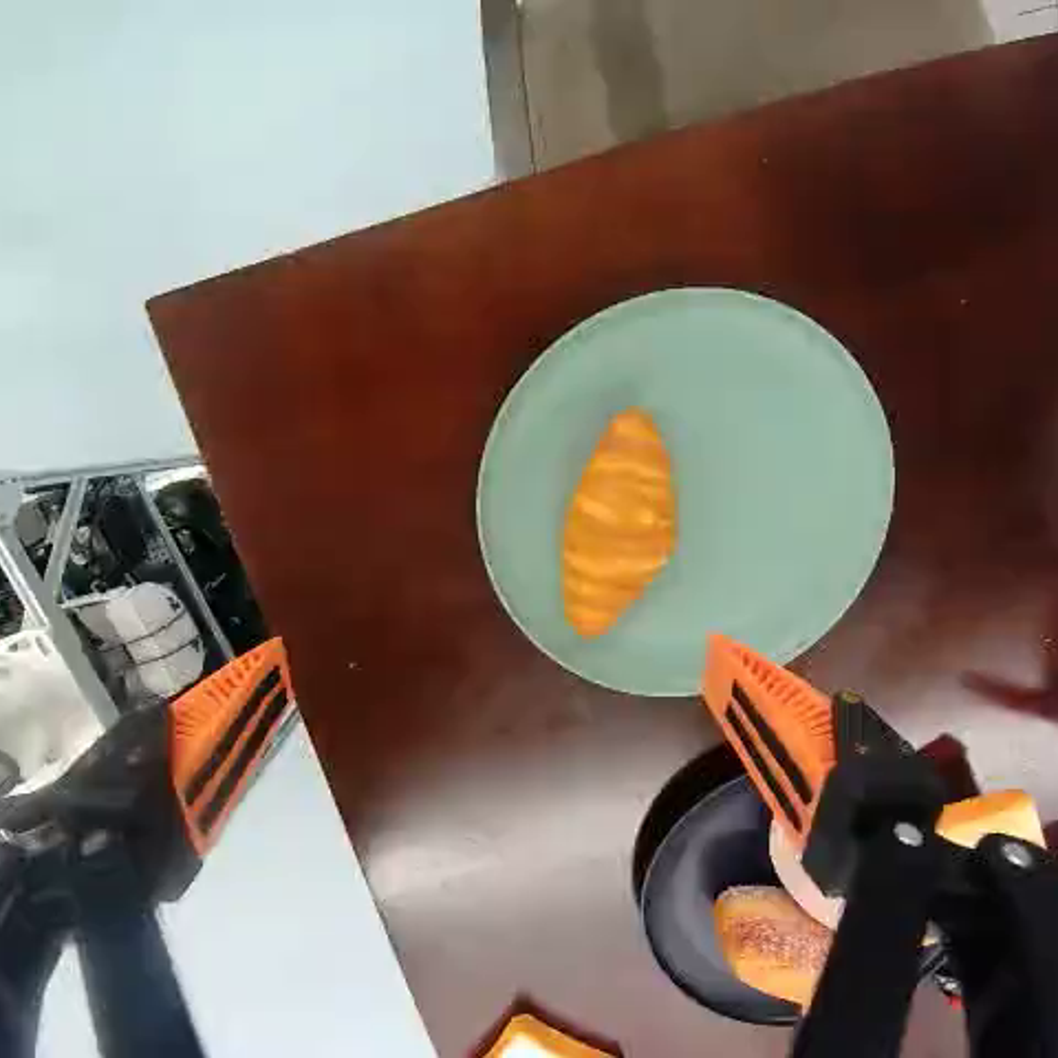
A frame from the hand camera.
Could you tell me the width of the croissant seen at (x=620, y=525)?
approx. 2.6 inches
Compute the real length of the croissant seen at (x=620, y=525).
approx. 4.9 inches
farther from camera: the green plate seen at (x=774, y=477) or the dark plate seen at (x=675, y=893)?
the dark plate
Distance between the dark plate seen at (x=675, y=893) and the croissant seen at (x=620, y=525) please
approx. 12.4 inches
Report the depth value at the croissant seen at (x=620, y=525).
approx. 12.1 inches
